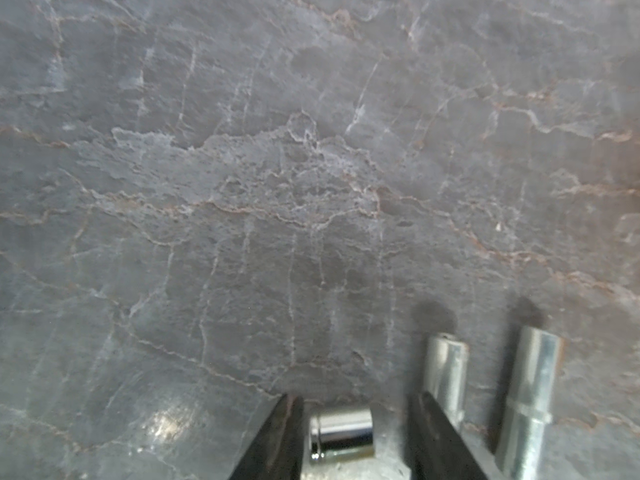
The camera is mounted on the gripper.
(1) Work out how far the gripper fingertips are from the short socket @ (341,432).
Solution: 2.0 cm.
